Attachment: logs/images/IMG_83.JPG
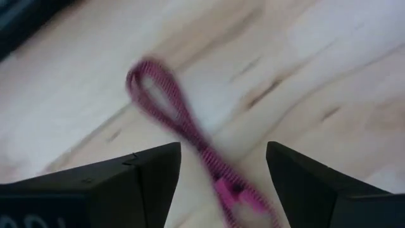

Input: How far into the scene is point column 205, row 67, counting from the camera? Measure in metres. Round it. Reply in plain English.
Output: The distance from the camera to point column 205, row 67 is 0.15 m.
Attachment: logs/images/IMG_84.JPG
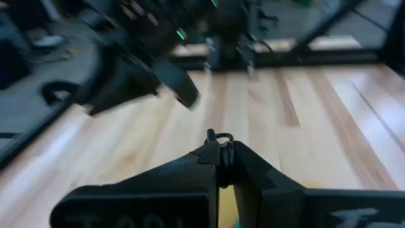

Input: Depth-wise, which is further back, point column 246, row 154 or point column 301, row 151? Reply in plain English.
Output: When point column 246, row 154 and point column 301, row 151 are compared by camera distance, the farther is point column 301, row 151.
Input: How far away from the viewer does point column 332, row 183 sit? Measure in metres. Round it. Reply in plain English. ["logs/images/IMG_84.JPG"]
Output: From the look of it, point column 332, row 183 is 0.26 m from the camera.
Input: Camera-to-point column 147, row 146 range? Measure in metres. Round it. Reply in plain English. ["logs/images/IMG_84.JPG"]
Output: Point column 147, row 146 appears at a camera distance of 0.35 m.
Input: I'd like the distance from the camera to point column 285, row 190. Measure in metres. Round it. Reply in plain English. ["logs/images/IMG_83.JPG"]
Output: From the look of it, point column 285, row 190 is 0.09 m from the camera.
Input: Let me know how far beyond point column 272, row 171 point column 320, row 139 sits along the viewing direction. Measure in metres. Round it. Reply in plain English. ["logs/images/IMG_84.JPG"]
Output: The front-to-back separation from point column 272, row 171 back to point column 320, row 139 is 0.25 m.
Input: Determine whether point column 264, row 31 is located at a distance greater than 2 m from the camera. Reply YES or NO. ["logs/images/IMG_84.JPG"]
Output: YES.
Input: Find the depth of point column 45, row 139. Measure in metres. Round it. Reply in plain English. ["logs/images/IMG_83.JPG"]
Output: The range from the camera to point column 45, row 139 is 0.16 m.
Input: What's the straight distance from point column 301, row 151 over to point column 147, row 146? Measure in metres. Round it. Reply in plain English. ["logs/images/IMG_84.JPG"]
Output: Straight-line distance, point column 301, row 151 to point column 147, row 146: 0.25 m.
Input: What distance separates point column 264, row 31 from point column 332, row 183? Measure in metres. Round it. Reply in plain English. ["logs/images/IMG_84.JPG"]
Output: The distance of point column 264, row 31 from point column 332, row 183 is about 3.28 m.
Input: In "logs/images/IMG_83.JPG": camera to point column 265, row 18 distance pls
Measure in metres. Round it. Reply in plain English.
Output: The camera depth at point column 265, row 18 is 0.14 m.
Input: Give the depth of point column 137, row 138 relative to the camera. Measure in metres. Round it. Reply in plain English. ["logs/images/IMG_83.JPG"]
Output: The camera is separated from point column 137, row 138 by 0.15 m.
